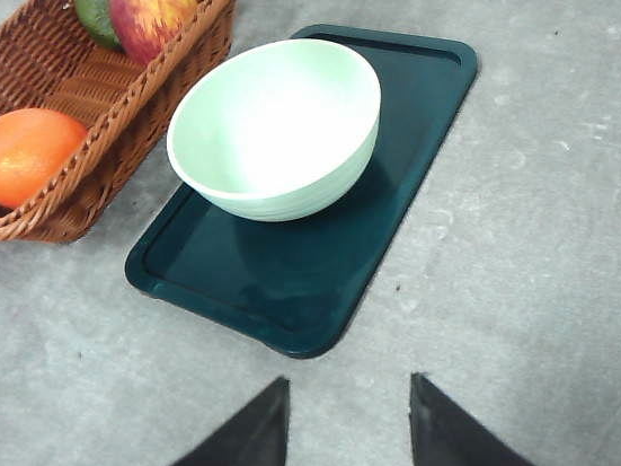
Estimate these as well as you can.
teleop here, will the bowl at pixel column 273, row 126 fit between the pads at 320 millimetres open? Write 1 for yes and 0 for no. 1
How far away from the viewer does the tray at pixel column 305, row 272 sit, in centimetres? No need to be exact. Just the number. 32
